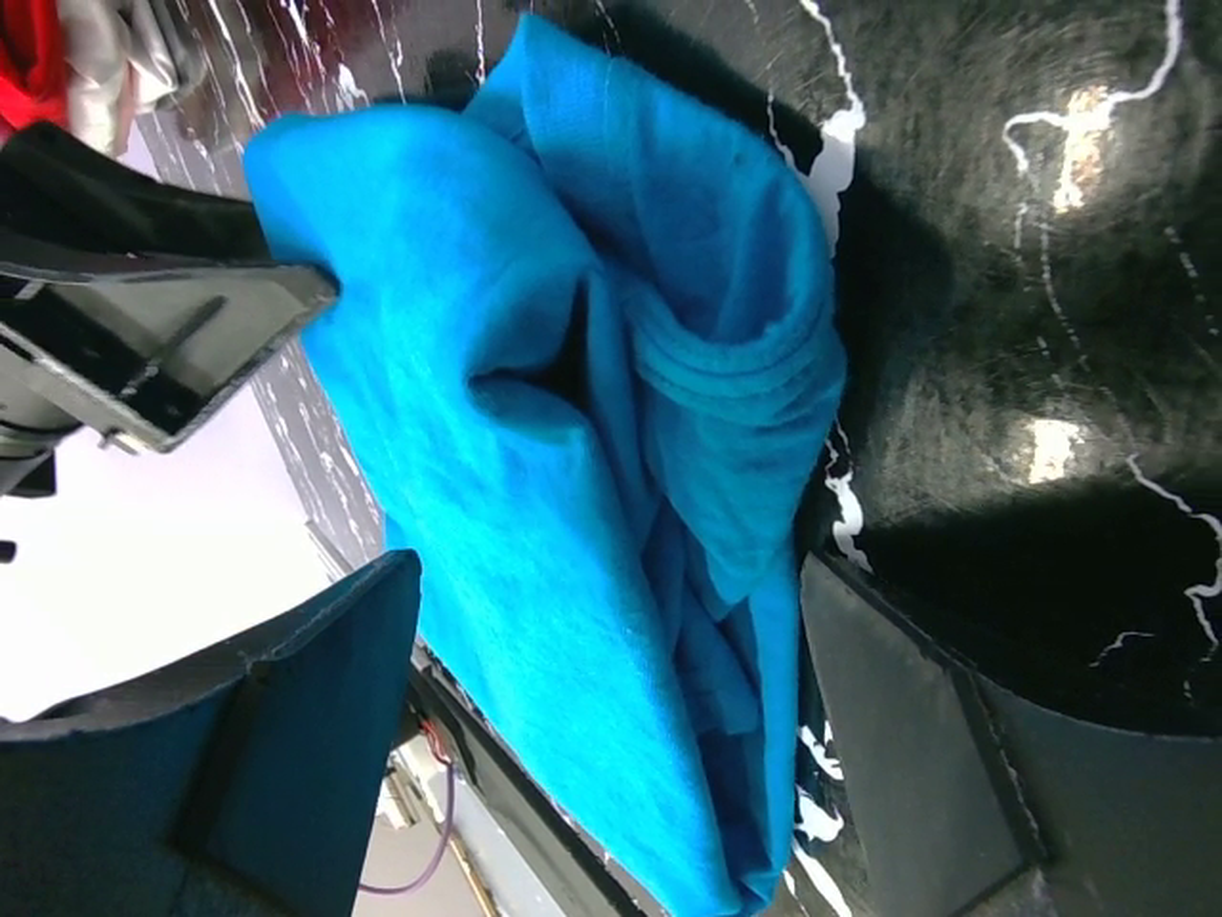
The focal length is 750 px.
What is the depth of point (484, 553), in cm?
17.9
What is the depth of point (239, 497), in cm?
80.9
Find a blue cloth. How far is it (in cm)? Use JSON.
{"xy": [579, 362], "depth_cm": 12.6}
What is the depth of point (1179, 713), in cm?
6.9
